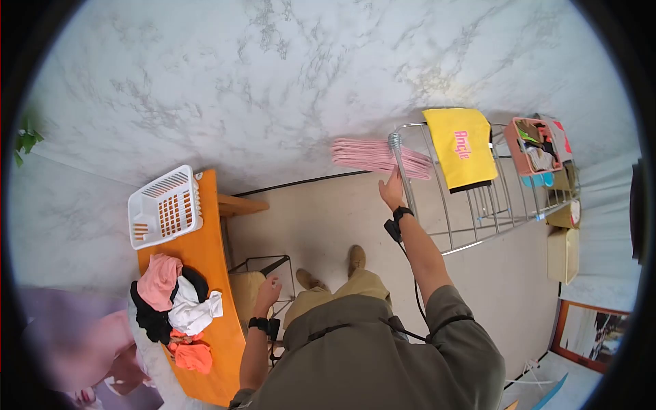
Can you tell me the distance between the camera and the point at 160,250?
0.708m

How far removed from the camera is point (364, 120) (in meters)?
0.754

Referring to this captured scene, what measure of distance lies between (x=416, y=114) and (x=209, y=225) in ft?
3.014

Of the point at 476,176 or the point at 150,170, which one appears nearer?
the point at 476,176

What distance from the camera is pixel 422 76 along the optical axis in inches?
19.54

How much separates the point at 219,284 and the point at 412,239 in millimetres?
689

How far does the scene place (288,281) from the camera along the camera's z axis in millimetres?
1342

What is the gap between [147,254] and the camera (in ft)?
2.296

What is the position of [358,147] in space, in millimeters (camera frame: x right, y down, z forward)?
(116, -239, 758)

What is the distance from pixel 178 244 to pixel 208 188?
27.3 cm

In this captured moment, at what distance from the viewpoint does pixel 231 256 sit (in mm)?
1279

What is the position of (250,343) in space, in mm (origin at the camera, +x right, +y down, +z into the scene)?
(-194, 329, 424)

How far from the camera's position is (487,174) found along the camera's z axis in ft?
1.920

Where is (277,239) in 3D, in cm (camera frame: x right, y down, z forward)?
(-34.5, 19.4, 141.6)

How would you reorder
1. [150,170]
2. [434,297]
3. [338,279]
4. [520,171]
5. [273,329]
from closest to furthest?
[434,297]
[273,329]
[520,171]
[150,170]
[338,279]

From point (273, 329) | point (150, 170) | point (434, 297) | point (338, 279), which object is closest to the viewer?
point (434, 297)

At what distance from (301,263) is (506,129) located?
143.7 cm

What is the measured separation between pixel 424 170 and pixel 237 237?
1.241m

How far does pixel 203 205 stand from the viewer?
0.725 metres

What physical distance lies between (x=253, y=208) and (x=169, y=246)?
68.8 cm

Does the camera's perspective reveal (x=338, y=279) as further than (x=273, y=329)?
Yes

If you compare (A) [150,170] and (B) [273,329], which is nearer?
(B) [273,329]

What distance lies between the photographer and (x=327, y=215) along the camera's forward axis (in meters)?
1.413
